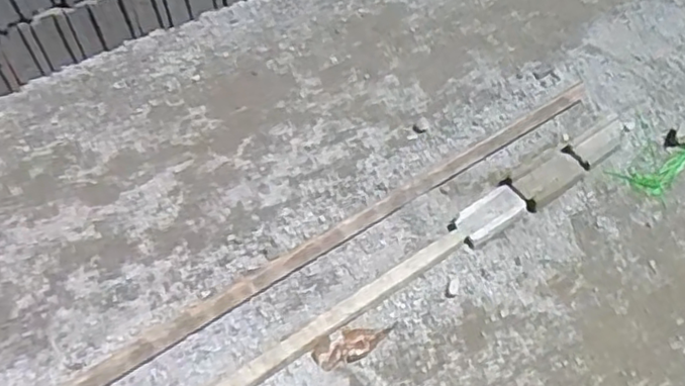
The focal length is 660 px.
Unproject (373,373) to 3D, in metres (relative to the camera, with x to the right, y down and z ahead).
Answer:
(0.072, 0.409, 1.527)

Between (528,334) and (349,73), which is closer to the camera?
(528,334)

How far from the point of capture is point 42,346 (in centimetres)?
162.1

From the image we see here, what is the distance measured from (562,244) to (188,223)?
997mm

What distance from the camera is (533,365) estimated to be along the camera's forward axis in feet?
4.97

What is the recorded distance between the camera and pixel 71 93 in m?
2.21

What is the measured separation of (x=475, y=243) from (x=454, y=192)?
198 mm

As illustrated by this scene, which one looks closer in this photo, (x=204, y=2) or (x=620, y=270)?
(x=620, y=270)

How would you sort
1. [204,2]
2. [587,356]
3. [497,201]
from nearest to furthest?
1. [587,356]
2. [497,201]
3. [204,2]

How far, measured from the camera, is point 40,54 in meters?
2.24

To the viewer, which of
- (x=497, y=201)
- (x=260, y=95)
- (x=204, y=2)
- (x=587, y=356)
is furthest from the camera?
(x=204, y=2)

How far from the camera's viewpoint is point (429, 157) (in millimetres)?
1945

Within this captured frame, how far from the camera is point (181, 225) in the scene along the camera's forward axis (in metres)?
1.82

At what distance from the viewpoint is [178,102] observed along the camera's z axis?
2156 mm

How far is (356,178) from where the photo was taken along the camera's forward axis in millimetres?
1898

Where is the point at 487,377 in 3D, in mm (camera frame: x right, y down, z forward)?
(331, 419, 1502)

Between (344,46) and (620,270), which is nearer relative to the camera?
(620,270)

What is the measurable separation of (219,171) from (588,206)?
1051 millimetres

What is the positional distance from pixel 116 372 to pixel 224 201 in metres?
0.53

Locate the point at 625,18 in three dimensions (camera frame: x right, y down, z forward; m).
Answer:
(1.065, -0.655, 2.367)

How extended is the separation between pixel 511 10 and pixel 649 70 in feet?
1.84

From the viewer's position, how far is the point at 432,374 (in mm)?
1514

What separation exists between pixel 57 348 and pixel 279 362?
51.6 cm
